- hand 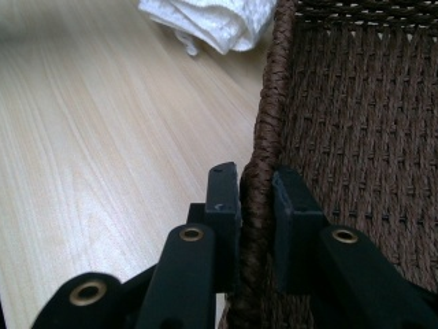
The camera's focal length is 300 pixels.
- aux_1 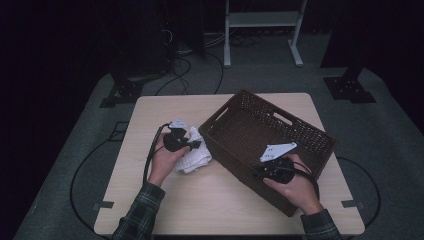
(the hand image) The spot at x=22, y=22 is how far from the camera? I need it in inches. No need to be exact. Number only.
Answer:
12
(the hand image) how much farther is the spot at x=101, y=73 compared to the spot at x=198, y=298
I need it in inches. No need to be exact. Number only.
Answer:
9
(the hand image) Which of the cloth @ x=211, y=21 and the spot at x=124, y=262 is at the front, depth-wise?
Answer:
spot at x=124, y=262
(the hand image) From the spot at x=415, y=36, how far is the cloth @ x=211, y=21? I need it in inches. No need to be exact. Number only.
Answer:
7
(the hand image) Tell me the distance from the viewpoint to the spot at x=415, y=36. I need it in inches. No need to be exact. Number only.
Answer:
10
